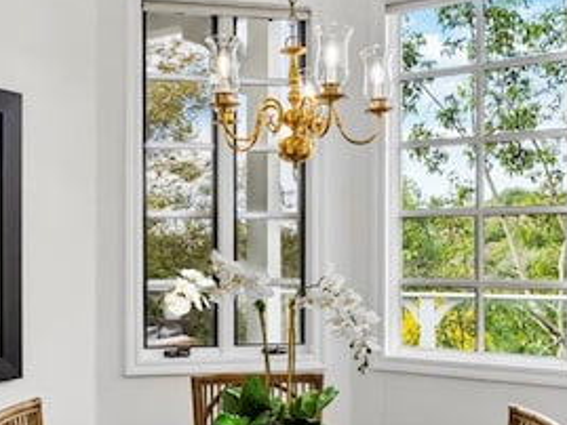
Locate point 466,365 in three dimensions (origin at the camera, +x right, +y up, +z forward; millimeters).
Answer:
(788, -664, 3507)

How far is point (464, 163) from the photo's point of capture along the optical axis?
3.71 metres

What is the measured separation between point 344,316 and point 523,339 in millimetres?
1761

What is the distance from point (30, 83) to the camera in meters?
3.26

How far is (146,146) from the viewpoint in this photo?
3677 mm

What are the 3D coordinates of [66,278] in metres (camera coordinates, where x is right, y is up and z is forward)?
(-0.94, -0.29, 3.39)

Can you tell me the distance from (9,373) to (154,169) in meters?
1.15

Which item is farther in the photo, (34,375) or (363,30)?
(363,30)

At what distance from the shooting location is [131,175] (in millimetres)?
3558

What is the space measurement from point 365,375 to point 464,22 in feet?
5.52

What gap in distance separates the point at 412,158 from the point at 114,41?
1469mm

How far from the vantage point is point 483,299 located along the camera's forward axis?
3.64 meters

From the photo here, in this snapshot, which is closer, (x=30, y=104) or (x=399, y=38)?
(x=30, y=104)

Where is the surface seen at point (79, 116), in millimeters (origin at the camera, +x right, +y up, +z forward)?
(-900, 420, 3484)

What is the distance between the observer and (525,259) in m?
3.56

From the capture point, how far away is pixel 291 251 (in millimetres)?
3801

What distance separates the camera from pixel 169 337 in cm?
364

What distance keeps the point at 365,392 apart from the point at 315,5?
182 cm

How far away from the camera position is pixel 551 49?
3.56m

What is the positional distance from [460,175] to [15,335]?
2.07m
